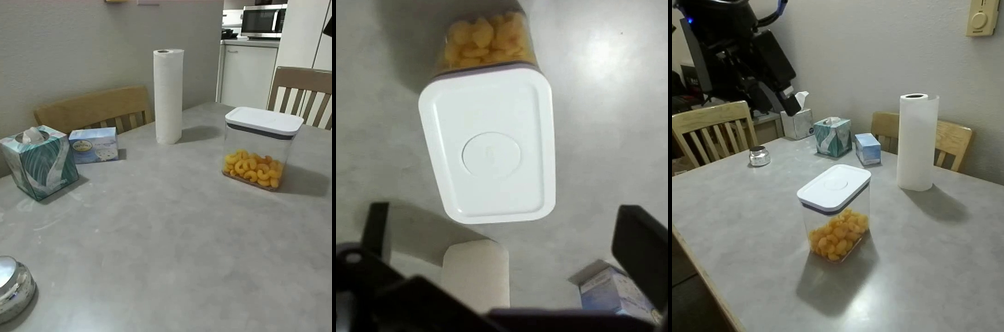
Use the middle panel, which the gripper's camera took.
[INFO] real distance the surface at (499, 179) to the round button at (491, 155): 29 mm
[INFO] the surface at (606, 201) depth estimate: 629 mm
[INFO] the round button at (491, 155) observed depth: 368 mm
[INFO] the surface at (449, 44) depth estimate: 437 mm
